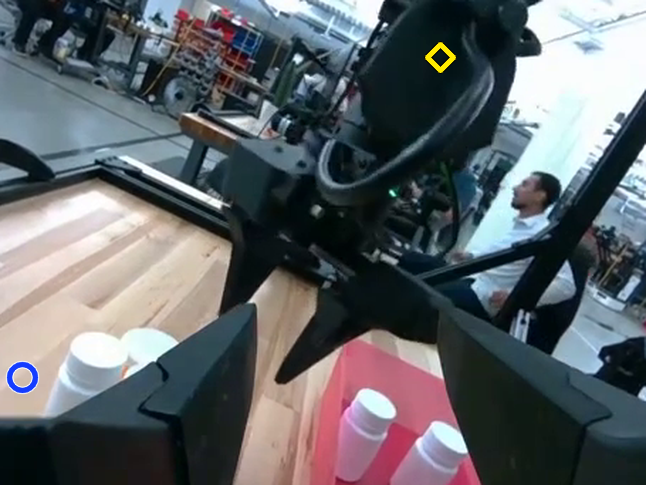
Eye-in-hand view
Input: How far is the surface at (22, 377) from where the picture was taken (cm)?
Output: 33.1
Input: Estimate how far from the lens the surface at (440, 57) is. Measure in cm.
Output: 20.0
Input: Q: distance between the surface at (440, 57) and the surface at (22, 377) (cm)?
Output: 35.2
